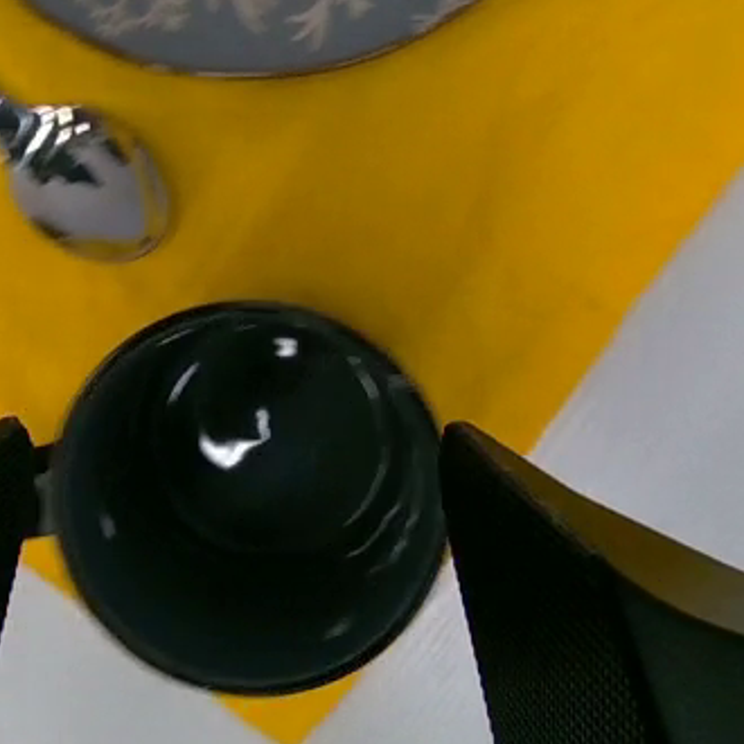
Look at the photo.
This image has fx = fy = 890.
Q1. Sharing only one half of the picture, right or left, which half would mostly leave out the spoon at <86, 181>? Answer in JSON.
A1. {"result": "right"}

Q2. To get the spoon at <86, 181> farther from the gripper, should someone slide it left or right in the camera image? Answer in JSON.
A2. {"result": "left"}

